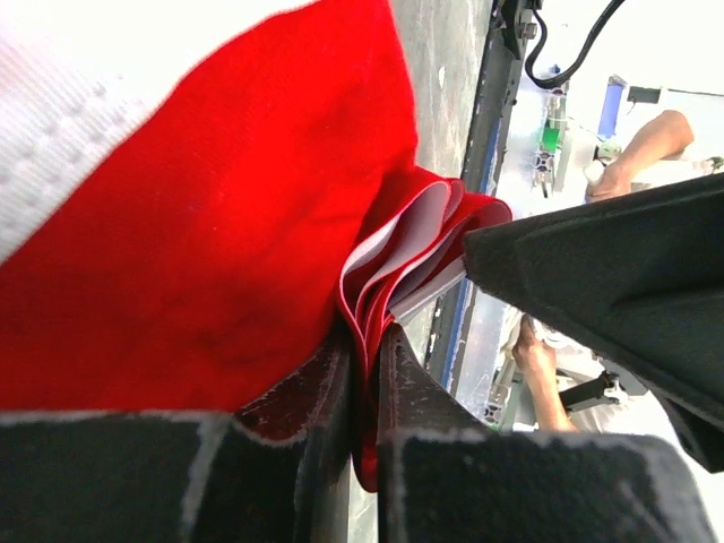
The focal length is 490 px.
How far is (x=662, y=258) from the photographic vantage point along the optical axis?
0.10 metres

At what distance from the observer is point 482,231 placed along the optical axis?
0.361 feet

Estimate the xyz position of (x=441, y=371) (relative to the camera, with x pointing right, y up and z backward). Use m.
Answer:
(0.057, -0.071, -0.345)

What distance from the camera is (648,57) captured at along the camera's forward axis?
2.11m

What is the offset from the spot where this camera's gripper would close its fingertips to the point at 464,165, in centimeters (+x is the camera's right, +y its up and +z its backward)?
(5.9, 8.3, -14.4)

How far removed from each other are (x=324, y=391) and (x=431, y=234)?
5.0 cm

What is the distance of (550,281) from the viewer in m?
0.10

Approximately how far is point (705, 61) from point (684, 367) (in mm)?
2612

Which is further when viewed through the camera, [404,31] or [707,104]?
[707,104]

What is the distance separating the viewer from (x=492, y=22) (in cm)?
28.2

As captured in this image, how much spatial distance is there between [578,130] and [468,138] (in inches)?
32.82

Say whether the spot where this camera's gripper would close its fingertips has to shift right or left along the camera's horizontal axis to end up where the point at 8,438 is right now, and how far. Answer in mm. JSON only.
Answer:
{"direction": "left", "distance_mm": 28}

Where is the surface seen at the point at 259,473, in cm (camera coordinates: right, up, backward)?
(-0.8, -1.7, -4.1)

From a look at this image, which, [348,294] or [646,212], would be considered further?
[348,294]

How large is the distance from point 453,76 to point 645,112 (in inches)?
97.50

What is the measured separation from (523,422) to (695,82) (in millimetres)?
2066

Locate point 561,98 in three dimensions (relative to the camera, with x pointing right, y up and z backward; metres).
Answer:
(0.321, 0.277, -0.764)

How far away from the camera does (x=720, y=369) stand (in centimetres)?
9.7

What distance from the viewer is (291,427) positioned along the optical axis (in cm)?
7.2

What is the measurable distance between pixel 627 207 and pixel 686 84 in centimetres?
273.5

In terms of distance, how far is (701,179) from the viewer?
0.309 feet

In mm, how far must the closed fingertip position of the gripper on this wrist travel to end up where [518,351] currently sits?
1008

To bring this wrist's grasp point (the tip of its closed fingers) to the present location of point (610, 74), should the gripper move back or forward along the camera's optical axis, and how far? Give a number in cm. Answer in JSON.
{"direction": "forward", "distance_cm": 207.5}

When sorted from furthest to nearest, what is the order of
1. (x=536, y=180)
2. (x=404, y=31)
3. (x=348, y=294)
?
(x=536, y=180)
(x=404, y=31)
(x=348, y=294)

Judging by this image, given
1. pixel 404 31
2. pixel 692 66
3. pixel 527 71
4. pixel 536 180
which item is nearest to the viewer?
pixel 404 31

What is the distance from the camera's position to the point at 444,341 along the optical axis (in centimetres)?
33.1
